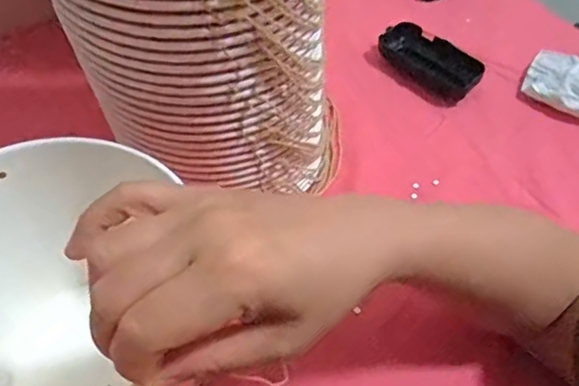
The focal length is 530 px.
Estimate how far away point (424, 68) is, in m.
0.540
